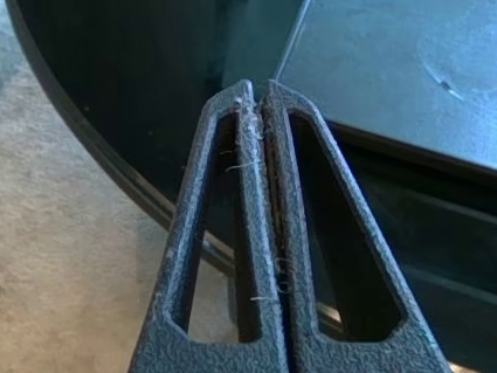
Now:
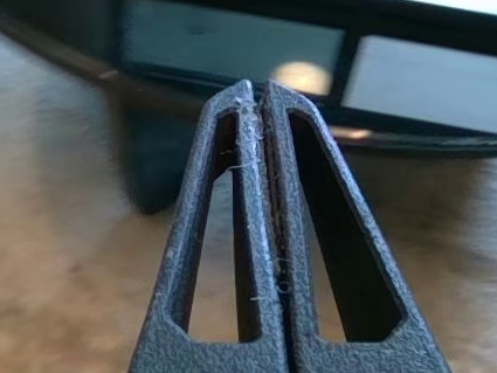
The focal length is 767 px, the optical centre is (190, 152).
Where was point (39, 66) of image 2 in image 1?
hidden
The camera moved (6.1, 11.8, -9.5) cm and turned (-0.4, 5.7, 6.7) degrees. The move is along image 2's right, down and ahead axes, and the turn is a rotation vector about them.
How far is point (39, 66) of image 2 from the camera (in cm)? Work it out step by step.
Same point in image 1: hidden, so can't triangulate
Depth by eye ≈ 111.2 cm
